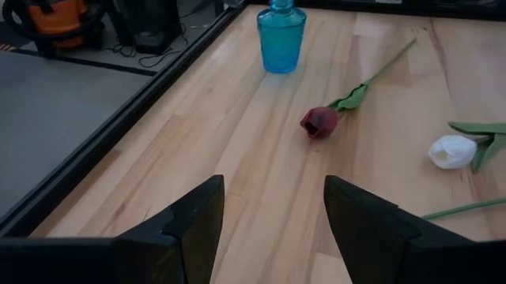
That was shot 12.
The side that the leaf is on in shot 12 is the right.
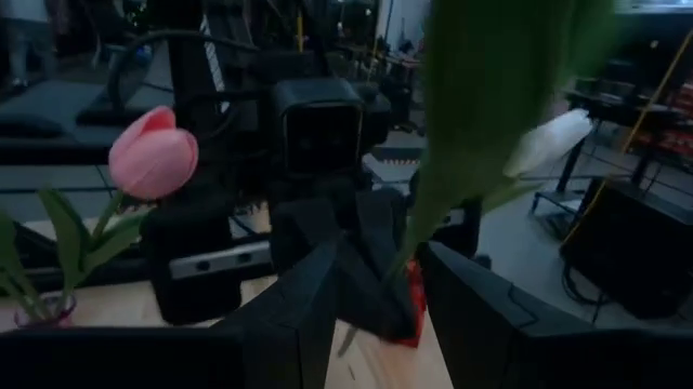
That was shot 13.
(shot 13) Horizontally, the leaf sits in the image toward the left.
